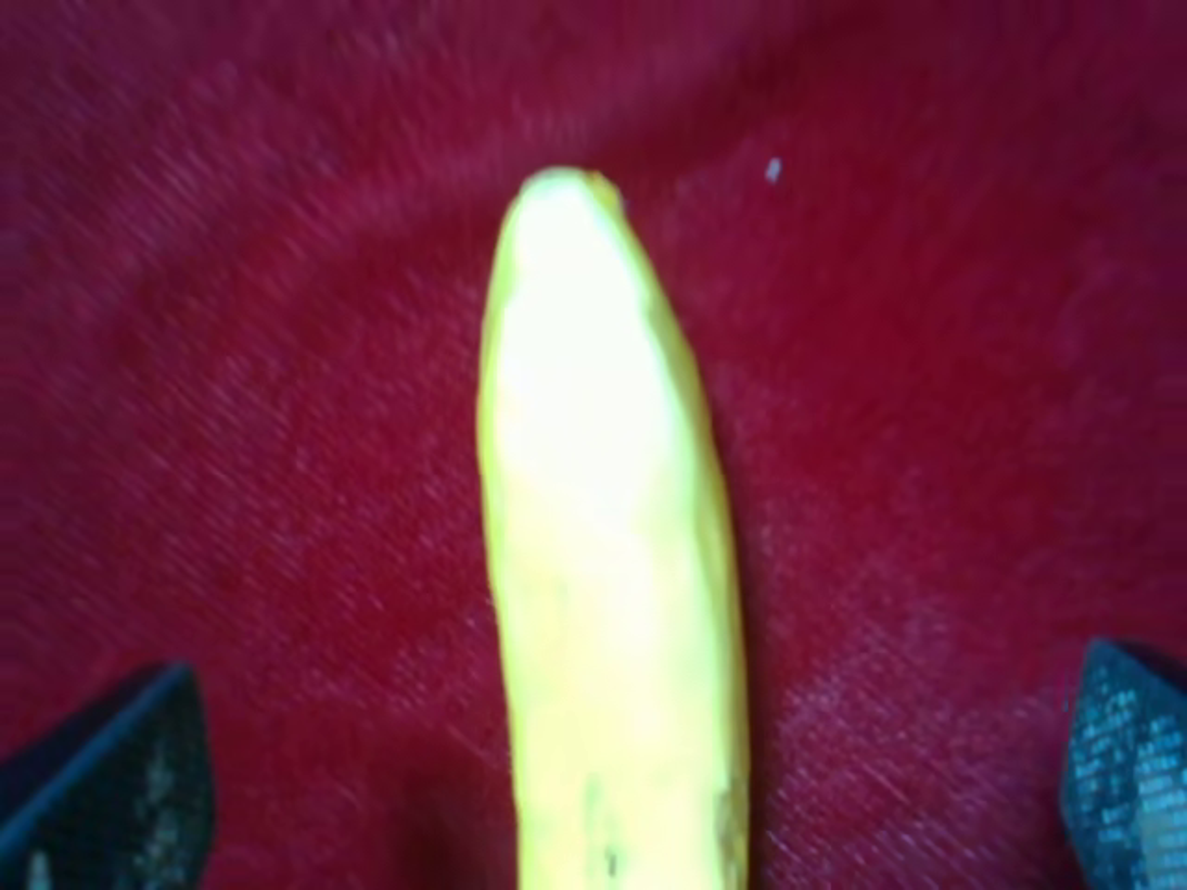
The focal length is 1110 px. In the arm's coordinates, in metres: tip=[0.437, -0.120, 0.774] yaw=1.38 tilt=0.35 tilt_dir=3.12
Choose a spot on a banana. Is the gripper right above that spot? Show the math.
Banana: pixel (607, 536)
Where the gripper would land: (638, 684)
Gap right in the picture: about -0.004 m
Gap up in the picture: about 0.019 m
Picture right, in the arm's axes = (cos(yaw), sin(yaw)) = (cos(1.38), sin(1.38)) = (0.190, 0.982)
Picture up, in the arm's axes = (-sin(yaw), cos(yaw)) = (-0.982, 0.190)
Move = gap right * picture right + gap up * picture up = -0.004 * (0.190, 0.982) + 0.019 * (-0.982, 0.190) = (-0.019, 0.000) m
Target = tip + move = (0.437, -0.120) + (-0.019, 0.000) = (0.418, -0.120) m
Distance to move = sqrt((-0.019)^2 + 0.000^2) = 0.019 m
Lined up (within 0.02 m)? 0.019 < 0.02, so yes
